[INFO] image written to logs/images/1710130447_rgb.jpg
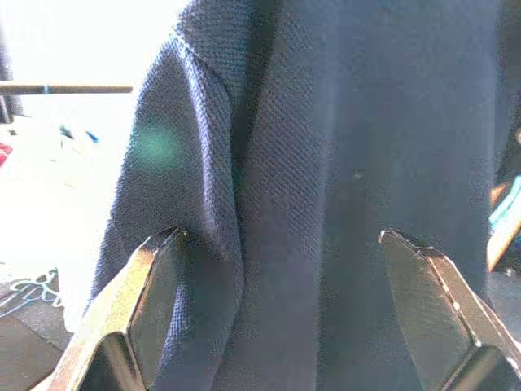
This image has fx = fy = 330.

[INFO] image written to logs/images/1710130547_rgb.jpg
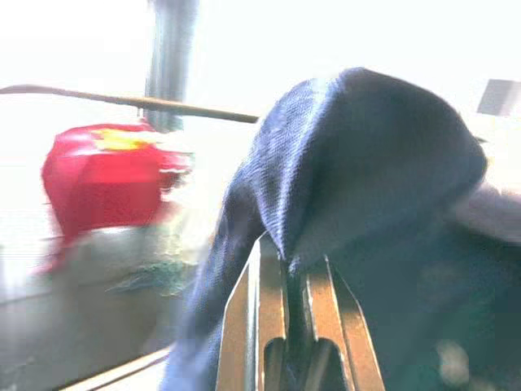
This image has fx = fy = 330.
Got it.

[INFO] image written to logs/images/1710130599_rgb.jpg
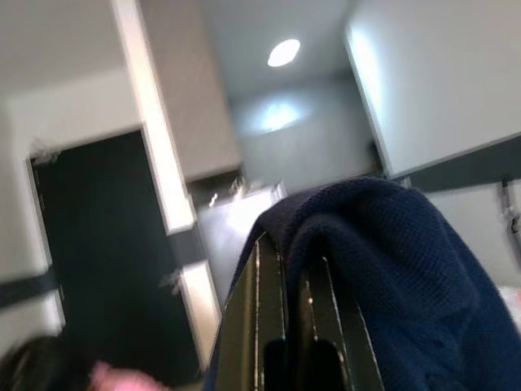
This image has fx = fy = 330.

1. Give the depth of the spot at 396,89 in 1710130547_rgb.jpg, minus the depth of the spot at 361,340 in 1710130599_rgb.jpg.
2.2 centimeters
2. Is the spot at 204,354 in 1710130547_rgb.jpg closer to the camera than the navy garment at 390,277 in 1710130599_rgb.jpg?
no
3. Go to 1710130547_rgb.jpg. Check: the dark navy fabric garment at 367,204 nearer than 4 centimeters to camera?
no
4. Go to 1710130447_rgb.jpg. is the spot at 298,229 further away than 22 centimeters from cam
no
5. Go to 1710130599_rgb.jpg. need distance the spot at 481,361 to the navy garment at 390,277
4.0 centimeters
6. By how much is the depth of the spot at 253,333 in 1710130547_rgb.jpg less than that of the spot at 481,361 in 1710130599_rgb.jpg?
2.5 centimeters
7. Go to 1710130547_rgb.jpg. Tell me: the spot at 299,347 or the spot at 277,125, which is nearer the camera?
the spot at 299,347
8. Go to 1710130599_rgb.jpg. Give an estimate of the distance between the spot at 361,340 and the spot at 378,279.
1.8 centimeters
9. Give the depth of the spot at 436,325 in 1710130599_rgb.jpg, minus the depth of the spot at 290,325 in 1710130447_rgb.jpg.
-3.2 centimeters
